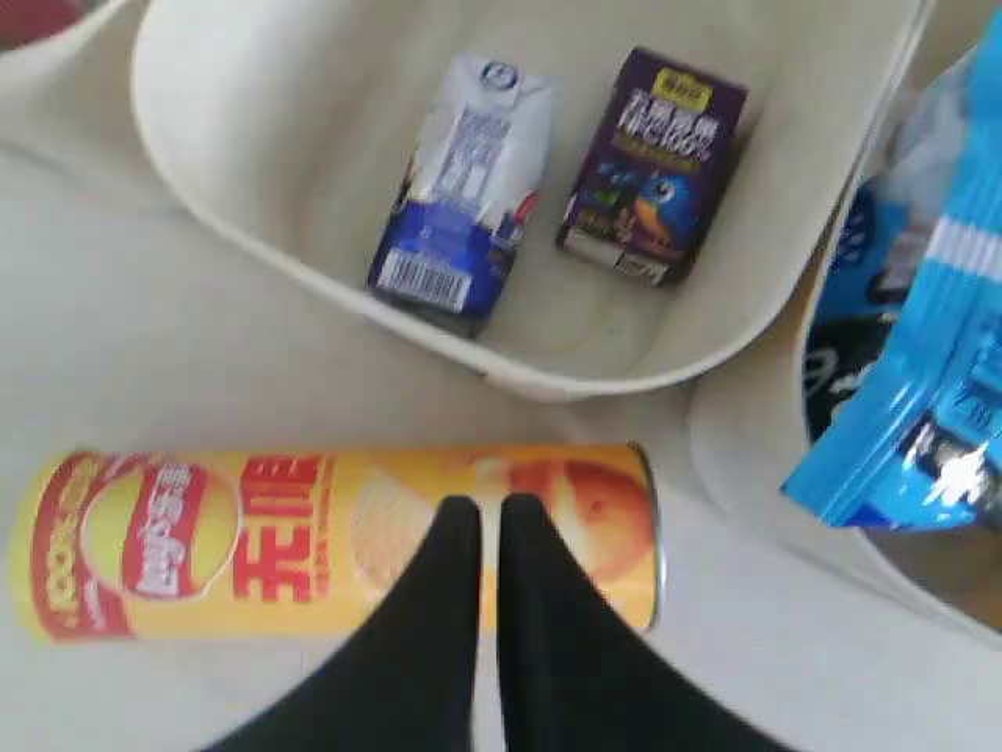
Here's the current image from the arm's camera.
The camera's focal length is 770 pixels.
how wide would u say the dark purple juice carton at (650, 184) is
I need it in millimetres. 51 mm
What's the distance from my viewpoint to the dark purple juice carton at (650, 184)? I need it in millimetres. 291 mm
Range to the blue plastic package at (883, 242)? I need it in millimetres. 189 mm
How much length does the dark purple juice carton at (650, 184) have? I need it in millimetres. 81 mm
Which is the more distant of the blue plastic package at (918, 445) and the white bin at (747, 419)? The white bin
